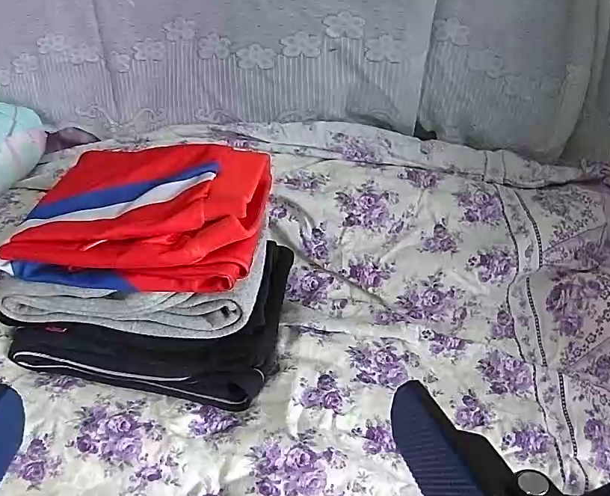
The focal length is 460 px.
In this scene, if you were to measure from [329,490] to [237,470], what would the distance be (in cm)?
7.7

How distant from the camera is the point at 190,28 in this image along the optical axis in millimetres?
561

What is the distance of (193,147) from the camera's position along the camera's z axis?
1.328 feet

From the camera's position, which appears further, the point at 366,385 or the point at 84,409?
the point at 366,385

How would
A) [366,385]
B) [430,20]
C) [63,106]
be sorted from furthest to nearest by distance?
[63,106], [430,20], [366,385]

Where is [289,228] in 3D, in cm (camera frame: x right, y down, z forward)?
(-1.8, -2.3, 55.2)

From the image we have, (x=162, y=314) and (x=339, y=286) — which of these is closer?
(x=162, y=314)

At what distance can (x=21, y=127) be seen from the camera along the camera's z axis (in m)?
0.601

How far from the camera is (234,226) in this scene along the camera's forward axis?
351mm

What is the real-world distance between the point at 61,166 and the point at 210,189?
42.4 cm

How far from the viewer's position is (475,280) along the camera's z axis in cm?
51.7

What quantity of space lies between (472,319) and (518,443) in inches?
6.40

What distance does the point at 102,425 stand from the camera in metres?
0.343

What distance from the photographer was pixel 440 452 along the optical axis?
0.312ft

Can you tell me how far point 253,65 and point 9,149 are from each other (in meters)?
0.383

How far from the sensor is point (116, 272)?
13.53 inches

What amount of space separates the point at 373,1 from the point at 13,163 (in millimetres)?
556

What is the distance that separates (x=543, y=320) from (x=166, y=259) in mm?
455

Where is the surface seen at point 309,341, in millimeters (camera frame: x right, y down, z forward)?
(6, 97, 475)

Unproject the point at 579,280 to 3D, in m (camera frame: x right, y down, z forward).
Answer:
(0.356, 0.038, 0.514)

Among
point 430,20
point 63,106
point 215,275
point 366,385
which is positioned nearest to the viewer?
point 215,275

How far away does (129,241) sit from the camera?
0.347 metres

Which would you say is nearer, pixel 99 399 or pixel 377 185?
pixel 99 399
